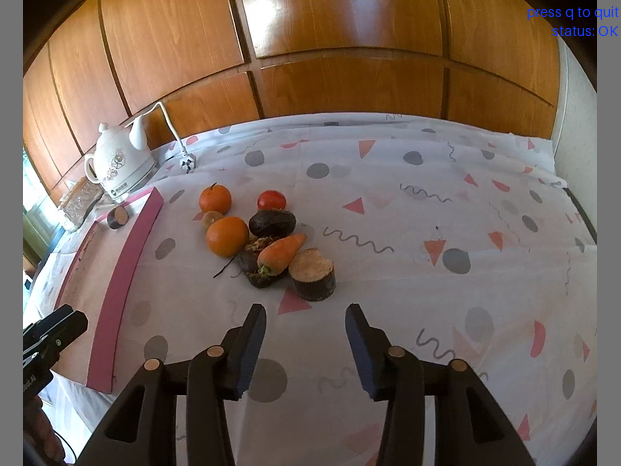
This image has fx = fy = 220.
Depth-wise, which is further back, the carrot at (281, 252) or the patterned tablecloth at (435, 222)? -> The patterned tablecloth
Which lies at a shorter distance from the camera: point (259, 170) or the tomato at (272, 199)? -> The tomato at (272, 199)
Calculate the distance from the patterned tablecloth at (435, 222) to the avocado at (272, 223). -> Approx. 6.3 inches
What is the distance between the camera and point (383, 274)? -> Approx. 6.6 inches
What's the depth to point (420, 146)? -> Approx. 10.0 inches
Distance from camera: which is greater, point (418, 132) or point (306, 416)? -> Point (418, 132)
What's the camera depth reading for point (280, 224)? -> Approx. 7.3 inches
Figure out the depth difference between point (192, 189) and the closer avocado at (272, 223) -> Approx. 4.1 inches
